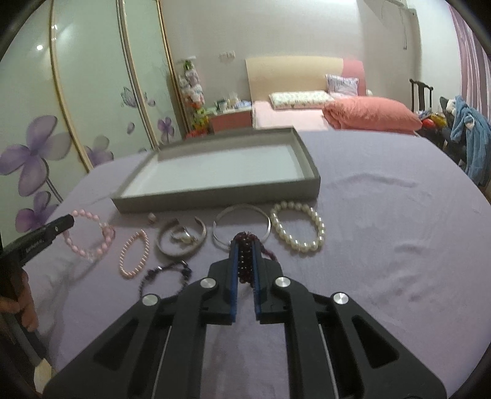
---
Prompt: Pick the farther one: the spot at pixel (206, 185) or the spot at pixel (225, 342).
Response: the spot at pixel (206, 185)

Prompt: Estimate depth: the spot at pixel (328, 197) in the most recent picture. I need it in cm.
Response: 24.0 centimeters

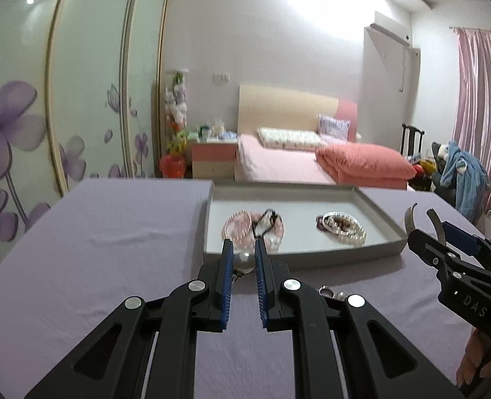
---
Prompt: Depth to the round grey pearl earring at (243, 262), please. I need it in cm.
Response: 11.6 centimeters

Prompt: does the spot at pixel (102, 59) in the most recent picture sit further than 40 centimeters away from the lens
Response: yes

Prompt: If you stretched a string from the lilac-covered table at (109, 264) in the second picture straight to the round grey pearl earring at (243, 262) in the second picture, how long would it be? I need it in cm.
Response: 21.8 centimeters

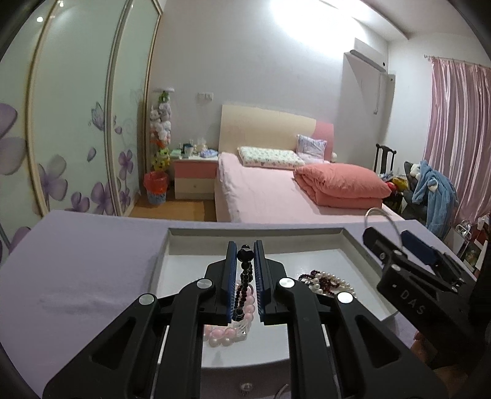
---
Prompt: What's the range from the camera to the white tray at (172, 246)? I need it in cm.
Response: 27.4 centimeters

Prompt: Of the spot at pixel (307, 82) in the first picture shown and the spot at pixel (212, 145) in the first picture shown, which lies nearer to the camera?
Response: the spot at pixel (212, 145) in the first picture shown

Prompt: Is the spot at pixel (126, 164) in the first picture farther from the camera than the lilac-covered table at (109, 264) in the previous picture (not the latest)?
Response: yes

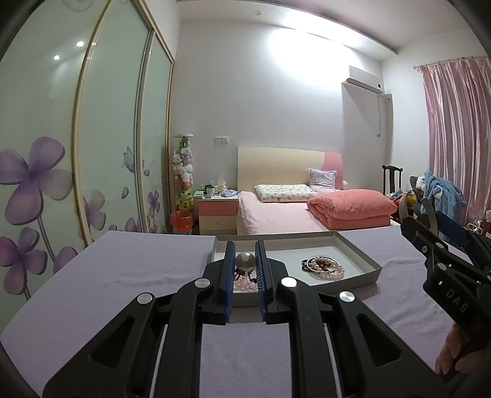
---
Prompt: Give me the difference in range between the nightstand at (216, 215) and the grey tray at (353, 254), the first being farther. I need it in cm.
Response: 169.7 centimeters

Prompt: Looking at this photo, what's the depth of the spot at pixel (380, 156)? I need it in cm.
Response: 251.4 centimeters

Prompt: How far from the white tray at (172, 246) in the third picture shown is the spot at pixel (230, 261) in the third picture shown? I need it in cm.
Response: 21.0 centimeters

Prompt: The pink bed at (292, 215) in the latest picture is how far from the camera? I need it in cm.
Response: 159.8 centimeters

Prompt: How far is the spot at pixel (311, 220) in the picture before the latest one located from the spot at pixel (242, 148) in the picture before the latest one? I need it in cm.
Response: 124.6 centimeters

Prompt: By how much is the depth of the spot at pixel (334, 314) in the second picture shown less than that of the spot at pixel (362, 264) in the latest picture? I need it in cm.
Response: 27.9 centimeters

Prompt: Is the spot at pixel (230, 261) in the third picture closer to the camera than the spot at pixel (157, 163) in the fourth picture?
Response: yes

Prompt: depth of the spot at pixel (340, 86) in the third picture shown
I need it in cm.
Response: 199.7 centimeters

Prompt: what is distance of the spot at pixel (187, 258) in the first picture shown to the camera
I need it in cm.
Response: 19.8 centimeters

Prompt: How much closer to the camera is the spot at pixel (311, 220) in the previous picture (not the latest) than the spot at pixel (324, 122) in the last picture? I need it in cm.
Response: 129.3 centimeters

